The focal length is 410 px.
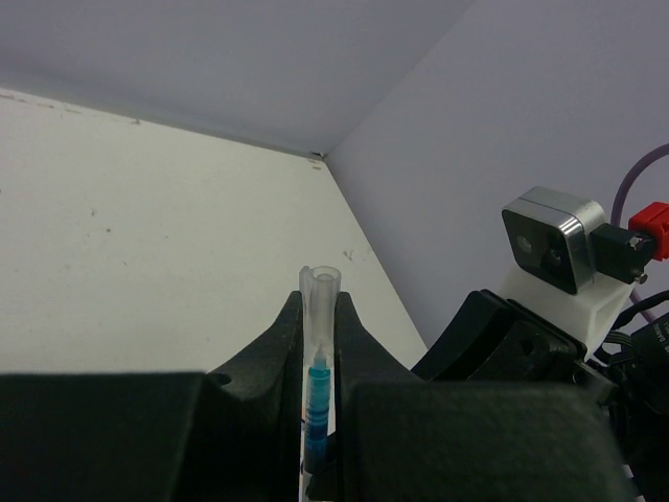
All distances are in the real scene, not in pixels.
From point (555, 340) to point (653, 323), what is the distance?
0.283 feet

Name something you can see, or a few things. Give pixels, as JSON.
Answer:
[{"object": "clear pen cap", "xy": [320, 304]}]

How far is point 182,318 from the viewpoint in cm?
48.1

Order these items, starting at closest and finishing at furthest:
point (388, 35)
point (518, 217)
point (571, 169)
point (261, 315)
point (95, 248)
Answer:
point (518, 217) → point (95, 248) → point (261, 315) → point (571, 169) → point (388, 35)

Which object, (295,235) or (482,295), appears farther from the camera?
(295,235)

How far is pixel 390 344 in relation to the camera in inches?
28.83

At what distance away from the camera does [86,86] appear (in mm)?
573

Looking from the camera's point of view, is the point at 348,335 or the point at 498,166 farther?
the point at 498,166

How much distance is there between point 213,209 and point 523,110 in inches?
22.77

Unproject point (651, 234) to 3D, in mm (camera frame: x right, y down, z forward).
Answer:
(131, -8, 170)

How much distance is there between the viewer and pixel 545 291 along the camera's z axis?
0.202 meters

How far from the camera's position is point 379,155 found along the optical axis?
0.934 metres

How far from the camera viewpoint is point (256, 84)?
71.9 cm

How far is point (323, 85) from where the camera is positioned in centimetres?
79.8

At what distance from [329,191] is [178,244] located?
0.428 metres

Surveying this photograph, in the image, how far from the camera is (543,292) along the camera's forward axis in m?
0.203

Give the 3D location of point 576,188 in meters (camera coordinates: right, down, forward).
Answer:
(0.404, -0.112, 0.693)

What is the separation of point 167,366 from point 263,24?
0.515 meters
